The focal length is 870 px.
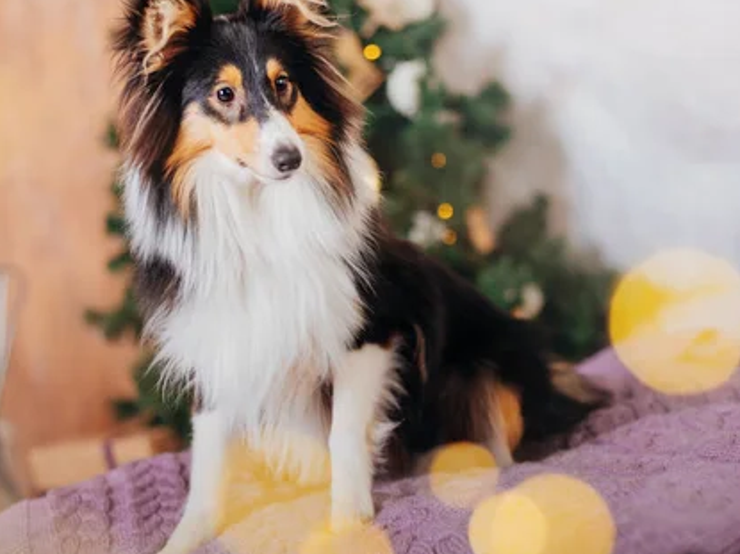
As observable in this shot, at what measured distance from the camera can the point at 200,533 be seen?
1.53 m

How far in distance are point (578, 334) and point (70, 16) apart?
2506 millimetres

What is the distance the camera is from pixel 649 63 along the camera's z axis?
277 cm

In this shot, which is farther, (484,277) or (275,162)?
(484,277)

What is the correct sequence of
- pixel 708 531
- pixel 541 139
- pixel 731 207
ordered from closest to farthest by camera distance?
pixel 708 531
pixel 731 207
pixel 541 139

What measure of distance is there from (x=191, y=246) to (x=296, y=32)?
45 cm

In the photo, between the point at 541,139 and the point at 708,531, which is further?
the point at 541,139

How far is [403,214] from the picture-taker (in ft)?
9.06

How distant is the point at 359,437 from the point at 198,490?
12.5 inches

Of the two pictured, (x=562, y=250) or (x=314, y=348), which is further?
(x=562, y=250)

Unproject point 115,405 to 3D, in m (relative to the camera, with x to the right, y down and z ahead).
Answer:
(-0.97, 0.49, 3.27)

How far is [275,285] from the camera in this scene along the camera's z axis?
1519 millimetres

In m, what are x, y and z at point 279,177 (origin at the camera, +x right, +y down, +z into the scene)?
(-0.15, -0.17, 1.46)

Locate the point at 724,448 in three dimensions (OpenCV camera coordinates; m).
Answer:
(0.61, 0.29, 1.50)

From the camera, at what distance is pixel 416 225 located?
9.02ft

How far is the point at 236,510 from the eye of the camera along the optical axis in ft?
5.39

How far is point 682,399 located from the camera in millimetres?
2005

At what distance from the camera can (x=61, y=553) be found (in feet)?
4.96

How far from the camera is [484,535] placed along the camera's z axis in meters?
1.30

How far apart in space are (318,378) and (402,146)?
142cm

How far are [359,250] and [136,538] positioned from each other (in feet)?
2.16

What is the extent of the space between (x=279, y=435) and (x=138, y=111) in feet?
2.16

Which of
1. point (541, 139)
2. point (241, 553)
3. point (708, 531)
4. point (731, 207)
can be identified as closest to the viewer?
point (708, 531)
